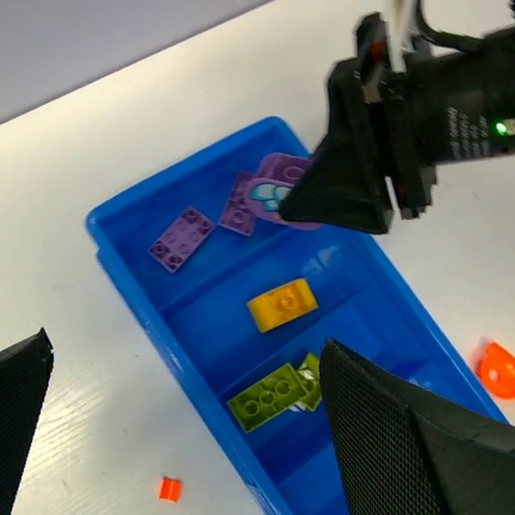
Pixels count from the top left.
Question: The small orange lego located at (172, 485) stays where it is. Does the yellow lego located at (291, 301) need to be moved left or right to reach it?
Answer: left

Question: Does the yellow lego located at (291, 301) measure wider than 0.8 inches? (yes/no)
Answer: yes

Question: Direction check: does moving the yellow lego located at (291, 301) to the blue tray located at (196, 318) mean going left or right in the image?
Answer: left

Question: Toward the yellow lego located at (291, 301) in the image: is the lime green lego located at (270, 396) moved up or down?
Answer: up

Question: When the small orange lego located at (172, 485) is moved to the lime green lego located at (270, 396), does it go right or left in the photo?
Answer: right

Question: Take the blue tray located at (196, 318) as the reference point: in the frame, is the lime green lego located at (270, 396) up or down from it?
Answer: down

